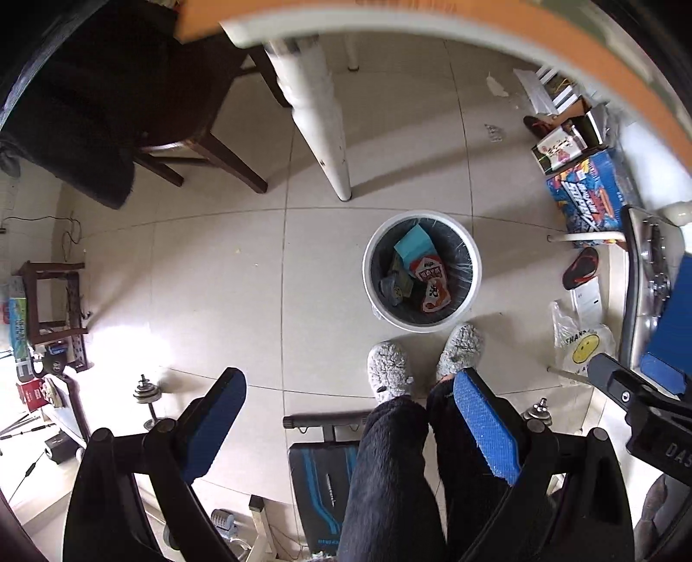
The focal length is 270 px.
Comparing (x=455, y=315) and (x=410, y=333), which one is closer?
(x=455, y=315)

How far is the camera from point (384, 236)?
0.547m

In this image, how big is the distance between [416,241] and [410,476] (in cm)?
48.6

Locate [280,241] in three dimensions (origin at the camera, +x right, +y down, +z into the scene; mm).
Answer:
(-219, -170, 821)

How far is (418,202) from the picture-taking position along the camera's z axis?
0.782 m

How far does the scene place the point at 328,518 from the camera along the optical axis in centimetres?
69.3

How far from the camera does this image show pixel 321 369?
0.831 m

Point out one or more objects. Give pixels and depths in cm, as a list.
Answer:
- crumpled blue wrapper [389, 287]: 64.2 cm
- white trash bin [474, 263]: 52.1 cm
- small dumbbell [147, 396]: 79.6 cm

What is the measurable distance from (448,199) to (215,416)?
0.860m

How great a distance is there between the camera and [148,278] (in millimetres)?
873

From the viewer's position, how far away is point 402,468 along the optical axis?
397mm

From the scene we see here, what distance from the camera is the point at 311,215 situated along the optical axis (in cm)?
80.9

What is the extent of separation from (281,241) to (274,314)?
9.40 inches

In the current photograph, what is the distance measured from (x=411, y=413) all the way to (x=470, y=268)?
38.8 cm

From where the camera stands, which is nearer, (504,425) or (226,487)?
(504,425)

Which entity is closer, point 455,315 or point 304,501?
point 455,315

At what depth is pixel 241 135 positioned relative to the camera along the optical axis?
0.814 metres

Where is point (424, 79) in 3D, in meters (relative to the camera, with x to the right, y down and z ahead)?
(0.297, -0.835, 0.749)
